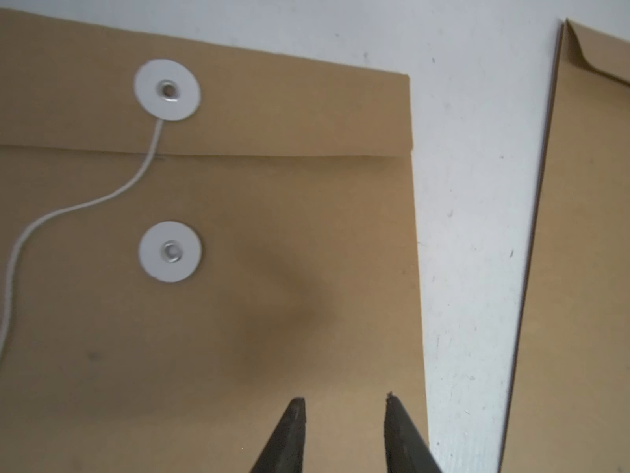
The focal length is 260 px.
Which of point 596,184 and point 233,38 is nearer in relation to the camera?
point 233,38

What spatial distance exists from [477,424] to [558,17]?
273 mm

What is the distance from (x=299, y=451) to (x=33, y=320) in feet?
0.384

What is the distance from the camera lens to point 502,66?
0.577 feet

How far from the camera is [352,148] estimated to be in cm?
14.4

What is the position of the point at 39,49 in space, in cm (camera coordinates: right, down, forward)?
(-11.0, -7.0, 11.9)

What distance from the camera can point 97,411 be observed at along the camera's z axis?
0.111m

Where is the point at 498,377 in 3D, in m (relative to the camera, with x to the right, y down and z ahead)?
(0.115, 0.083, 0.154)

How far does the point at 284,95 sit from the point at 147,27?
6.5 cm

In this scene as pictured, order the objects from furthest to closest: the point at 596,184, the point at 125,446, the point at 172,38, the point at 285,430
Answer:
1. the point at 596,184
2. the point at 172,38
3. the point at 125,446
4. the point at 285,430

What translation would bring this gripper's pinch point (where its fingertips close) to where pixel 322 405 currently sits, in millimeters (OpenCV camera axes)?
(-2, 25, 39)

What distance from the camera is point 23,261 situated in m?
0.113

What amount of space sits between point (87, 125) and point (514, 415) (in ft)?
0.880

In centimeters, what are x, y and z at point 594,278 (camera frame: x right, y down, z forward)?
(20.4, 2.8, 17.7)

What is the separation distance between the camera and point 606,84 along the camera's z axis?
19.6 cm

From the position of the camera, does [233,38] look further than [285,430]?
Yes

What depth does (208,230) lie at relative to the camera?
0.418 ft

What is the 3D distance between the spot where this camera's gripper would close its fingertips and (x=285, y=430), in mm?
25

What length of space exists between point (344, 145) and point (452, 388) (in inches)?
5.69

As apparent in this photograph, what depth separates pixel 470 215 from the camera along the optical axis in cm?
16.0

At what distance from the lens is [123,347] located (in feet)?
0.378

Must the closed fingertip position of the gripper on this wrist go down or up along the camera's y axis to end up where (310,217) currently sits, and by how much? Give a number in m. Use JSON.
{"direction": "up", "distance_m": 0.065}

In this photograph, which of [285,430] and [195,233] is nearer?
[285,430]

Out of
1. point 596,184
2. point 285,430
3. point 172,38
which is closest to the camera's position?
point 285,430

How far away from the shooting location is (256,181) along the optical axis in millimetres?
132

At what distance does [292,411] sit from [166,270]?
0.079 meters

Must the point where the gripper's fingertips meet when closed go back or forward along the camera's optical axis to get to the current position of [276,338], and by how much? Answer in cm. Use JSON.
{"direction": "forward", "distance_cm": 3.8}
